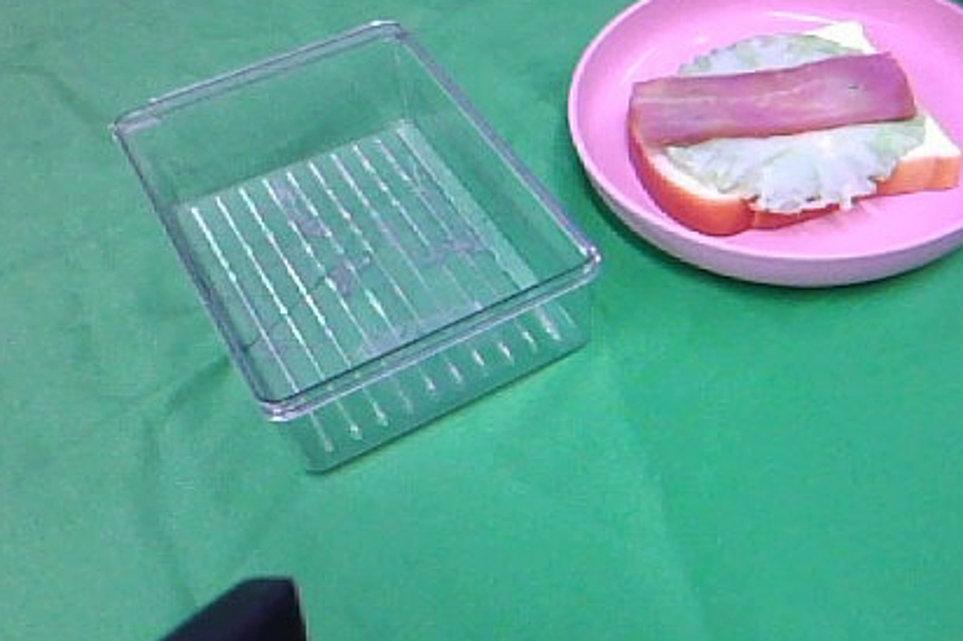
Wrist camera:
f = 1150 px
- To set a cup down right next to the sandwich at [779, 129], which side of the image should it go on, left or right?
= right
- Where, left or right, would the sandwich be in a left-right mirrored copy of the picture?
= left
